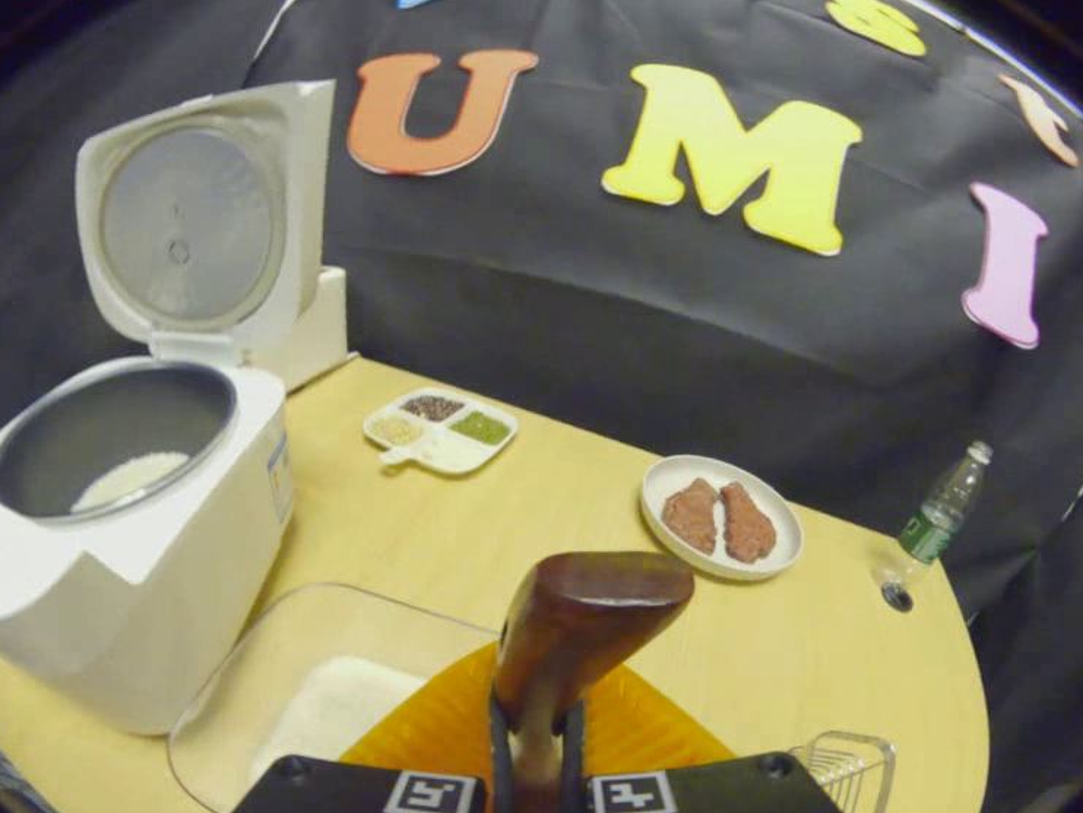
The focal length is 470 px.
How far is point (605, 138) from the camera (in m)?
0.53
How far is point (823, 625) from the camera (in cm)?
37.8
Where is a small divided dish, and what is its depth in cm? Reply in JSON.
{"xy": [464, 429], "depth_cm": 56.6}
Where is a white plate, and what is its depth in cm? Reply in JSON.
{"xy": [673, 473], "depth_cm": 55.8}
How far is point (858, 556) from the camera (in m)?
0.48
